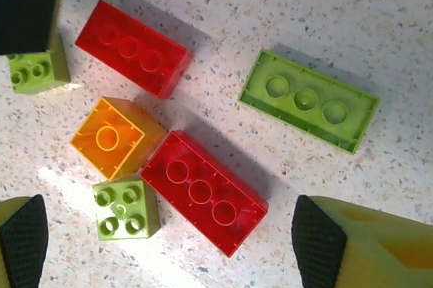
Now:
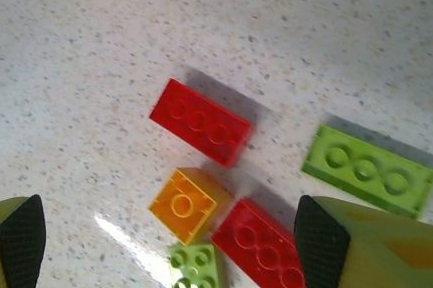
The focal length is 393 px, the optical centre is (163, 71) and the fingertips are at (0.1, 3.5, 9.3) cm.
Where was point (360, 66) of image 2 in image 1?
out of view
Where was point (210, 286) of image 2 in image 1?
[138, 224]
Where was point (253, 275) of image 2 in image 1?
[183, 210]
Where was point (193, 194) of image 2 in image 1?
[121, 126]
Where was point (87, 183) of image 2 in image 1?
[9, 120]
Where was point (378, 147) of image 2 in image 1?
[321, 75]
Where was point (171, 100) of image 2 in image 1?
[100, 24]
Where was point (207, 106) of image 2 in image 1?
[141, 31]
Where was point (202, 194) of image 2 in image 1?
[130, 126]
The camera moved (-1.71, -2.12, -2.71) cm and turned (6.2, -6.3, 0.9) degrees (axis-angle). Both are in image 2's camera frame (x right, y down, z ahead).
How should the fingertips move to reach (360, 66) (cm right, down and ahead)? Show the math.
Match in image 1: out of view, so can't triangulate
Depth by eye ≈ 24.2 cm
Right of the camera = (x - centre x) × depth / focal length = (360 - 163) × 24.2 / 393 = 12.1 cm
Down from the camera = (y - centre y) × depth / focal length = (66 - 71) × 24.2 / 393 = -0.3 cm
From the fingertips = (right, down, depth) - fingertips = (12.1, -0.3, 24.2) - (0.1, 3.5, 9.3) = (12.0, -3.8, 14.9) cm
If I closed now, would that point be between the fingertips? no
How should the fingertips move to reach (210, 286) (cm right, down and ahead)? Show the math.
Match in image 1: (138, 224)
Lens distortion: small
Corrected for the turn = (138, 224) rotated by (-6.2, 6.3, -0.9) degrees = (184, 275)
Parallax in x = 184 - 210 = -26 px
Pixels from centre = 184 - 163 = 21 px
Depth = (focal length × move right - pixels from centre × move ahead) / parallax = (393 × (-1.71) - 21 × (-2.71)) / (-26) = (-672.03 - (-56.91)) / (-26) = -615.12 / (-26) = 23.7 cm
Right of the camera = (x - centre x) × depth / focal length = (210 - 163) × 23.7 / 393 = 2.8 cm
Down from the camera = (y - centre y) × depth / focal length = (286 - 71) × 23.7 / 393 = 13.0 cm
From the fingertips = (right, down, depth) - fingertips = (2.8, 13.0, 23.7) - (0.1, 3.5, 9.3) = (2.7, 9.5, 14.4) cm
If I closed now, would that point be between the fingertips? no
